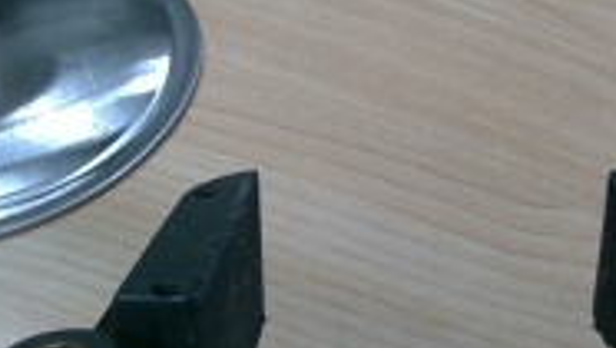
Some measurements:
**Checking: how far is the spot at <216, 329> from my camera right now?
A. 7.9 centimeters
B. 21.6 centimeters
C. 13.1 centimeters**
A. 7.9 centimeters

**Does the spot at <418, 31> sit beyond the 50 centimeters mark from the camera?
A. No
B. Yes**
A. No

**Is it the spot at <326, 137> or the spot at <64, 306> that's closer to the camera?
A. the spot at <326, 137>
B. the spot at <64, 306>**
B. the spot at <64, 306>

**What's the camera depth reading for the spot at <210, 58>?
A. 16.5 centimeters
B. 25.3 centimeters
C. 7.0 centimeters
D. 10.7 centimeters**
B. 25.3 centimeters

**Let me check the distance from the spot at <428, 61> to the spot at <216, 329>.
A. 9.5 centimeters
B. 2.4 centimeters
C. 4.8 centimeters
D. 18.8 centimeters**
D. 18.8 centimeters

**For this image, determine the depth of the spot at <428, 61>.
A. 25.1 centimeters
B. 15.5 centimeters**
A. 25.1 centimeters

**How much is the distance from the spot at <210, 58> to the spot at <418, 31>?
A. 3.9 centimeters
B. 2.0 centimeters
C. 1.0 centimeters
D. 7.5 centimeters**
D. 7.5 centimeters

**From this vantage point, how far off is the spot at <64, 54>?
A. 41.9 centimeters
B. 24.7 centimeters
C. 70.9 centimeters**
B. 24.7 centimeters

